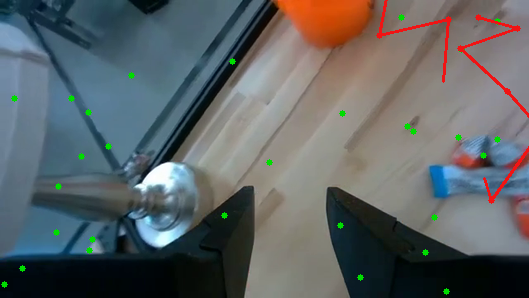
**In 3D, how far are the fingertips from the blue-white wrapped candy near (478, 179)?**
24.0 cm

